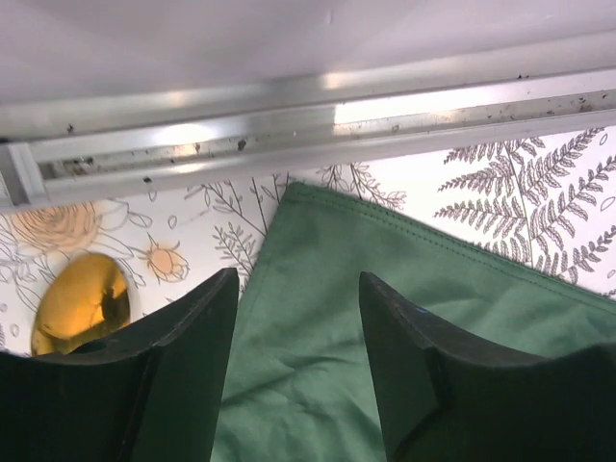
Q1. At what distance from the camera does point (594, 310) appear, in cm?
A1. Close to 19.9 centimetres.

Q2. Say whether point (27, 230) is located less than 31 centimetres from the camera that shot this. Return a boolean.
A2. True

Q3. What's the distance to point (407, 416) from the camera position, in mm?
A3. Around 82 millimetres.

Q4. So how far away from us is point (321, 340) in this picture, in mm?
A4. Looks like 197 millimetres.

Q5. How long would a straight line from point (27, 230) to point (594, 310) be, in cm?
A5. Best guess: 28.7 centimetres.

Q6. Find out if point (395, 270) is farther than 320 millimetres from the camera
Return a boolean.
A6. False

